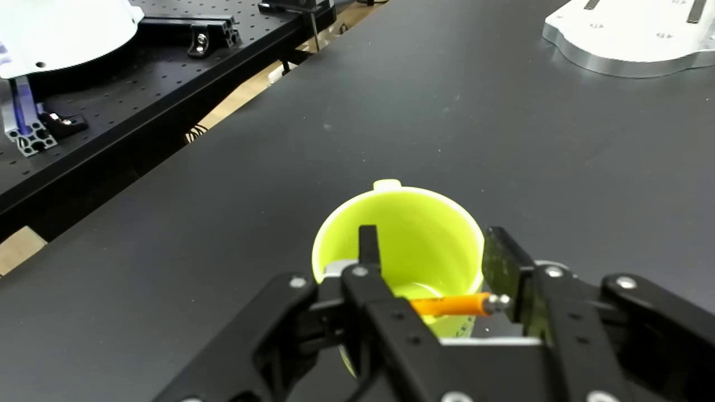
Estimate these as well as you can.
Quick one: the spot at (615, 71) or the stick seen at (453, 305), which is farther out from the camera?
Answer:
the spot at (615, 71)
How far back from the lens is the spot at (243, 104), in inches?
Answer:
approx. 21 inches
Estimate how far from the lens the spot at (218, 101) is. (in inches)
Answer:
approx. 21 inches
What's the distance from my viewpoint to the spot at (323, 63), in inches?
Answer:
approx. 21 inches
Give me the range from the camera to the spot at (41, 275). (in inches)
Answer:
approx. 13 inches
